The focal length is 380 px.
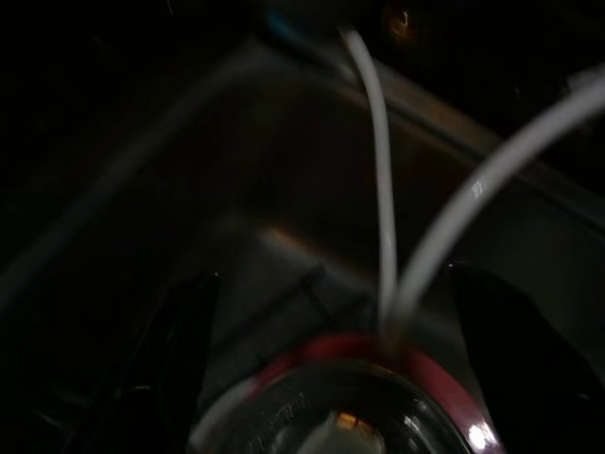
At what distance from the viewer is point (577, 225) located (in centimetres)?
27.5

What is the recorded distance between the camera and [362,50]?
22.8cm

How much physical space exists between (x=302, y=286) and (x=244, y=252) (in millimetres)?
63

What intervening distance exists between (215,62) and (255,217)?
139 mm

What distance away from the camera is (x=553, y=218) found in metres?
0.28

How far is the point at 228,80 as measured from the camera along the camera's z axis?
249mm

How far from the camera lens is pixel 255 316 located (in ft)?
1.16

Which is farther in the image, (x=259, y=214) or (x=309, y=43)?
(x=259, y=214)

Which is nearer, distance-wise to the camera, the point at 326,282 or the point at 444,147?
the point at 444,147

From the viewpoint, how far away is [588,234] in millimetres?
276

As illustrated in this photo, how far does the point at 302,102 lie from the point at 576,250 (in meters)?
0.23

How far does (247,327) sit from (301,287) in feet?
0.20

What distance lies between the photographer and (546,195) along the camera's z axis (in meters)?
0.27

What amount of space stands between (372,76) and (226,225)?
180 millimetres

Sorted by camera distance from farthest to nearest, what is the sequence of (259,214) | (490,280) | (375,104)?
(259,214), (375,104), (490,280)

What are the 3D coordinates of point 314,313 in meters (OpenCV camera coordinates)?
(0.010, 0.086, 0.364)

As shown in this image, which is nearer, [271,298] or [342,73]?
[342,73]

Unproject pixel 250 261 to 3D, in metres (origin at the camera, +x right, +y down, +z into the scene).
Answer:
(-0.049, 0.036, 0.353)

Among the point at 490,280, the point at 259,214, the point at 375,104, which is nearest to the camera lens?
the point at 490,280

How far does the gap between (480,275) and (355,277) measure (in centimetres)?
26.1

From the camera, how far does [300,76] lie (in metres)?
0.26

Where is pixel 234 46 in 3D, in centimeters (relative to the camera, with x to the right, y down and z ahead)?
(-4.4, -11.2, 24.3)

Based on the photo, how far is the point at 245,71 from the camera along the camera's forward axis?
0.25 m
